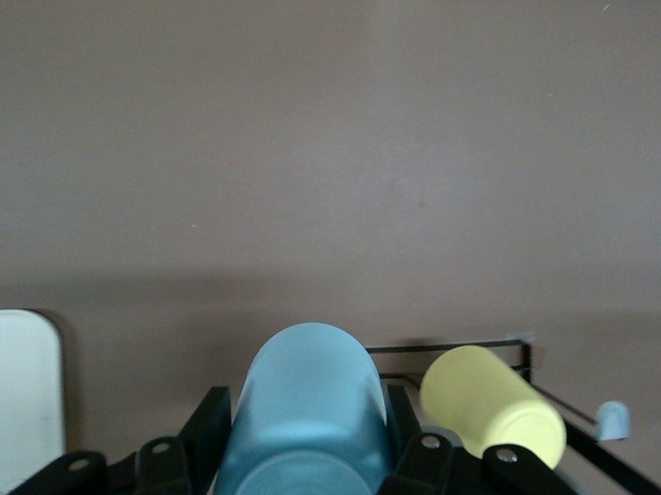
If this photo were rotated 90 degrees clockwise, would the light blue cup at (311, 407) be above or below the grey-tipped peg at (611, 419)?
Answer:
above
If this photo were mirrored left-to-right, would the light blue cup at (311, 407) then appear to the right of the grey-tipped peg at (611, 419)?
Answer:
yes
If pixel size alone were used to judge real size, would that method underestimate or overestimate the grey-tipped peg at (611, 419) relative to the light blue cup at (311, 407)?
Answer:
underestimate
